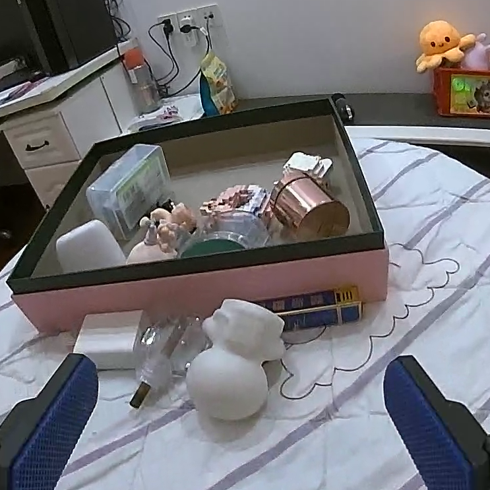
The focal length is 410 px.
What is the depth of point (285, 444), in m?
0.205
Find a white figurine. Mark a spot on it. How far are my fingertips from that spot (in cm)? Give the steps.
Where the fingertips would meet: at (241, 365), depth ≈ 12.9 cm
White figurine: at (225, 376), depth ≈ 21.1 cm
Forward = object depth − fingertip depth = 21.1 − 12.9 = 8.2 cm
Right of the fingertips ≈ -0.8 cm
Down from the fingertips ≈ 2.9 cm
Straight-line distance = √(forward² + right² + down²) = √(8.2² + (-0.8)² + 2.9²) = 8.7 cm
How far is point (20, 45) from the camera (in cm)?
137.8
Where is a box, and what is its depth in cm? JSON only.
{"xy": [244, 146], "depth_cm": 44.0}
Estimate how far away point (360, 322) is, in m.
0.255
